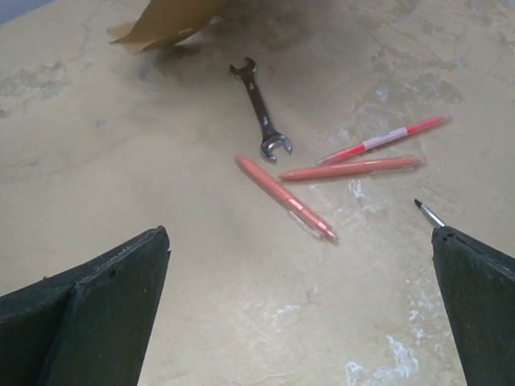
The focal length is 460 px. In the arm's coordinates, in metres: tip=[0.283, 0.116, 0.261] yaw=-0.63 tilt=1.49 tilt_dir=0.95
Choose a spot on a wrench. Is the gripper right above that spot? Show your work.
Wrench: at (274, 139)
Where the gripper would land: (345, 381)
Offset right in the picture ~ -0.062 m
Offset up in the picture ~ 0.239 m
Picture right, in the arm's axes = (cos(yaw), sin(yaw)) = (cos(-0.63), sin(-0.63)) = (0.808, -0.589)
Picture up, in the arm's axes = (-sin(yaw), cos(yaw)) = (0.589, 0.808)
Move = offset right * picture right + offset up * picture up = -0.062 * (0.808, -0.589) + 0.239 * (0.589, 0.808) = (0.091, 0.230) m
Goal = tip + move = (0.283, 0.116) + (0.091, 0.230) = (0.374, 0.346) m
Distance to move = sqrt(0.091**2 + 0.230**2) = 0.247 m
Lined up (within 0.02 m)? 0.247 >= 0.02, so no
